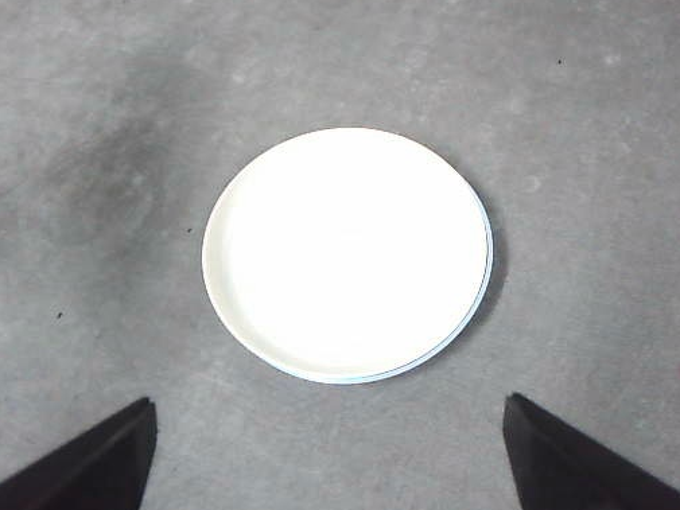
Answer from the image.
From the lens, point (x=163, y=131) is about 56.0 cm away.
The segment joining point (x=572, y=237) and point (x=405, y=263) has a length of 12.0 cm.
Out of point (x=465, y=46) and point (x=572, y=237), closest to the camera is point (x=572, y=237).
A straight line from point (x=465, y=46) to point (x=181, y=240) would be 30.1 cm long.
